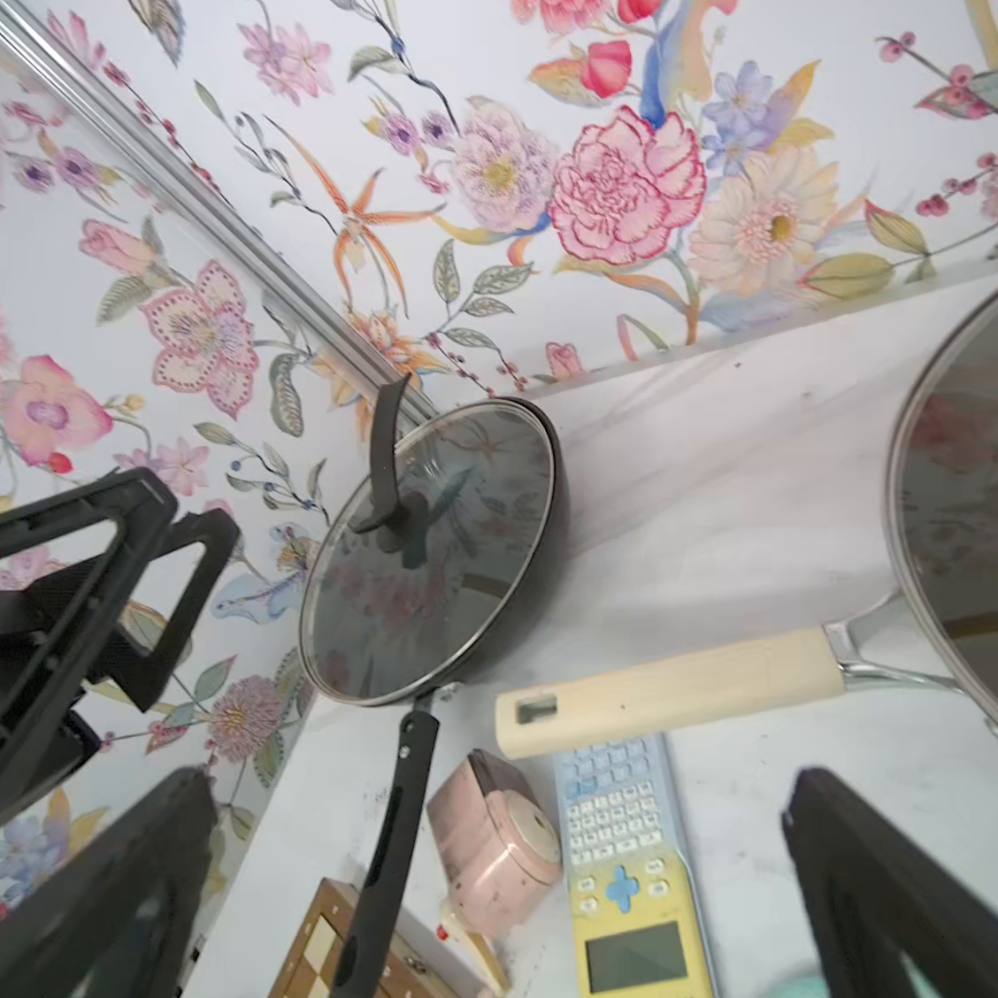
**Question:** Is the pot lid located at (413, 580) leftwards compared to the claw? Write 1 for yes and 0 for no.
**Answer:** 1

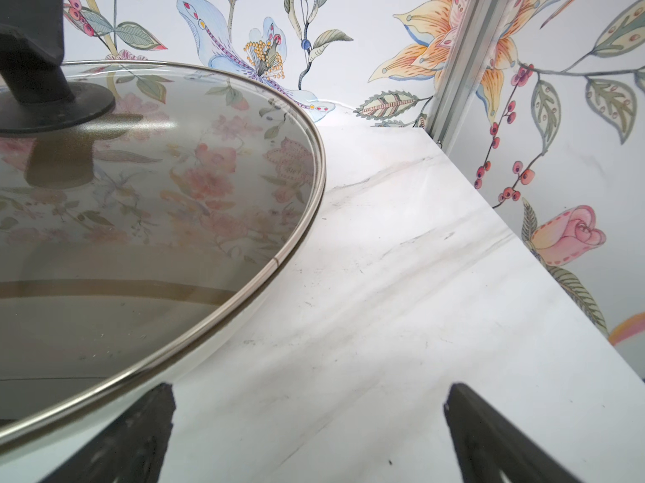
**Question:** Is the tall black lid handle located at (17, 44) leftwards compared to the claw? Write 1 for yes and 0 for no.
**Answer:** 1

